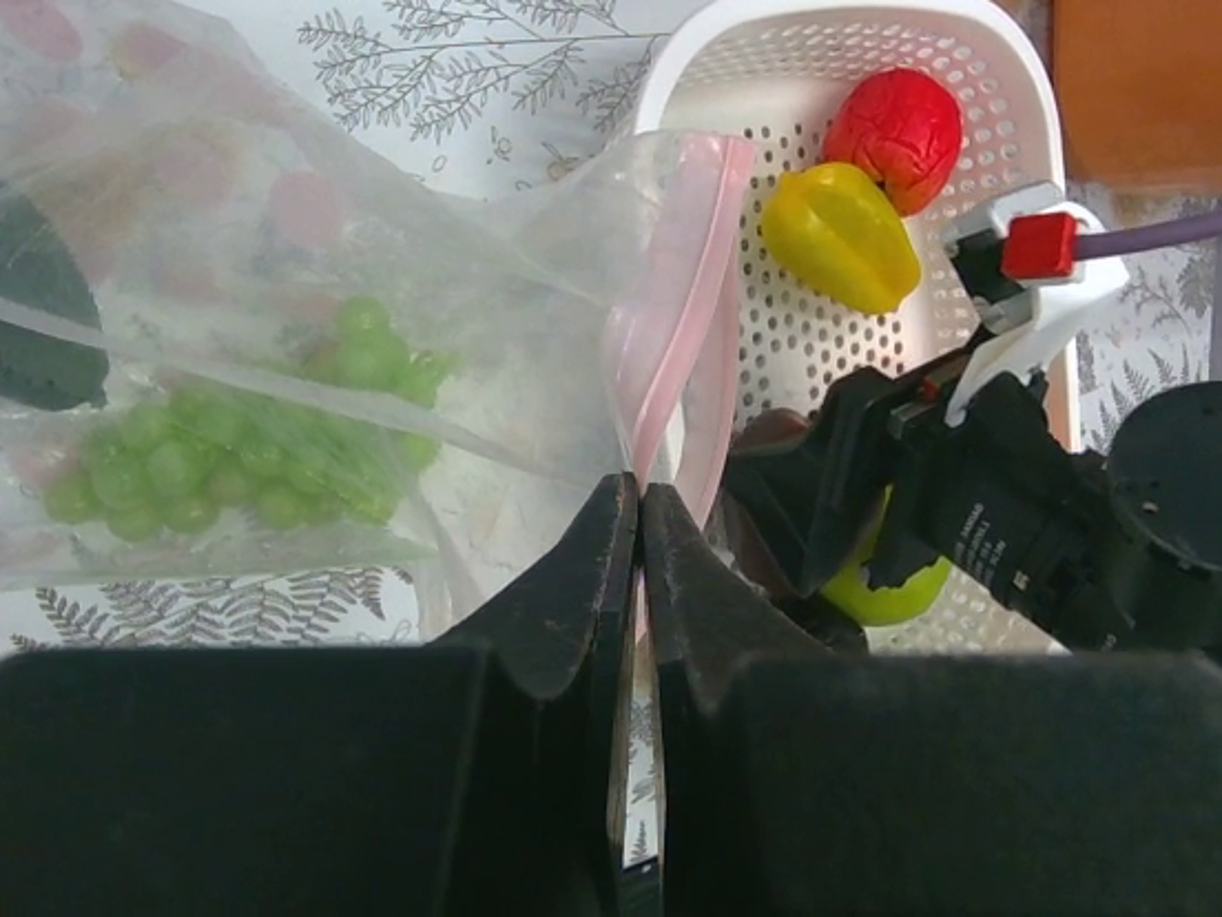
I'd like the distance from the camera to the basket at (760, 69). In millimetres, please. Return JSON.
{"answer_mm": 408}
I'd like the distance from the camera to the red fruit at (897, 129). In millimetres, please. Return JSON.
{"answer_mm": 400}
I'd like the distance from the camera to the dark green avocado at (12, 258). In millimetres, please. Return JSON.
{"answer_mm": 283}
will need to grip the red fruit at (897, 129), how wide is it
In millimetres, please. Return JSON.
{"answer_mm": 59}
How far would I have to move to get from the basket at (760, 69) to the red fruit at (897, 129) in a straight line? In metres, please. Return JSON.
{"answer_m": 0.07}
